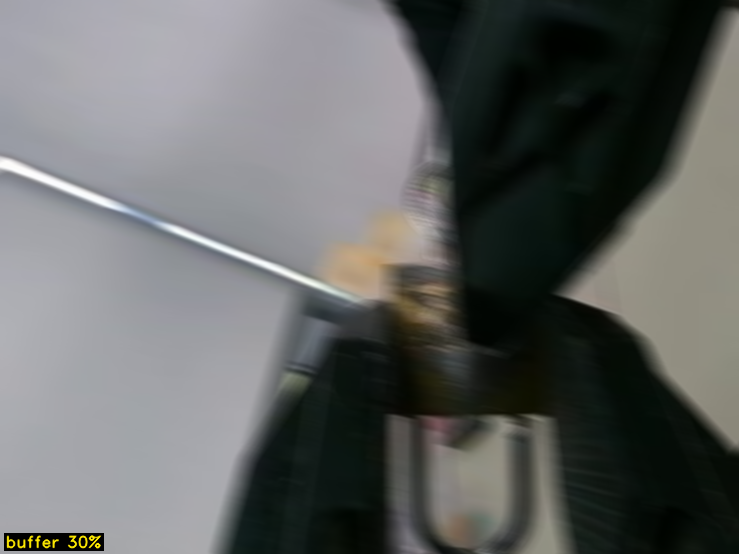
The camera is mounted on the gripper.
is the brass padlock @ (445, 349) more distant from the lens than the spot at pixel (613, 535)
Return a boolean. True
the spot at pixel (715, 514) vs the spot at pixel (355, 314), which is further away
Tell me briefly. Probably the spot at pixel (355, 314).
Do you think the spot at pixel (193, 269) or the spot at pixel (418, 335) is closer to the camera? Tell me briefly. Closer: the spot at pixel (418, 335)
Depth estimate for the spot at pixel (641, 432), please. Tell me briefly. 0.062 metres.
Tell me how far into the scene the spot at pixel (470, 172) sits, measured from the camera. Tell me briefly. The depth is 0.072 metres.
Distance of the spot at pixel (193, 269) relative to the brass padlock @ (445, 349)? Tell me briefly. Approximately 0.902 metres.
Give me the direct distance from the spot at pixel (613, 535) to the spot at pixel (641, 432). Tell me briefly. Just about 0.011 metres.
